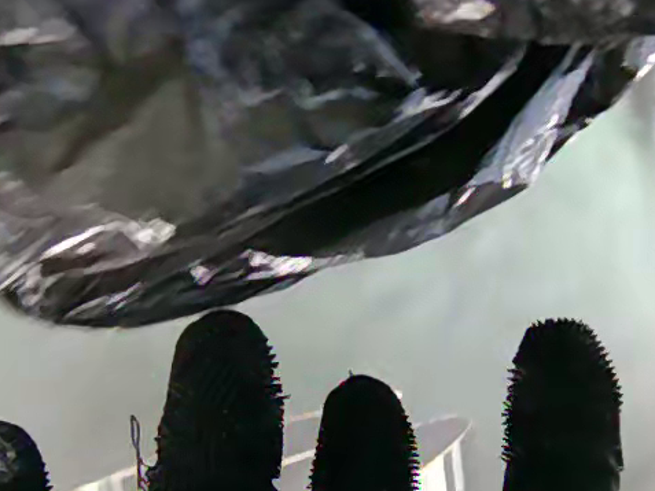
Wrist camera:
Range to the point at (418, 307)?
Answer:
76.9 cm.
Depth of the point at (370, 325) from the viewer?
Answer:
73.0 cm.
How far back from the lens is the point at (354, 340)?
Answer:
71.9 cm.
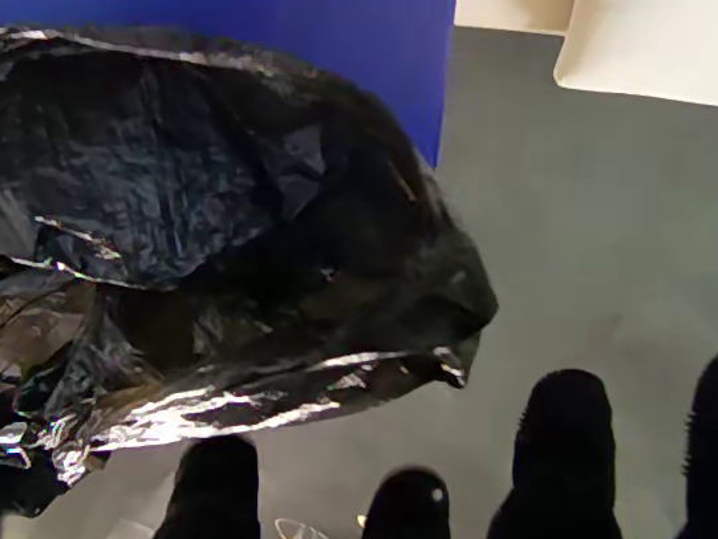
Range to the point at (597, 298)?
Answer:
59.5 cm.
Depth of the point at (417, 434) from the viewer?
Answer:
69.9 cm.
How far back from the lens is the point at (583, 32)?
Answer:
59.8 cm.
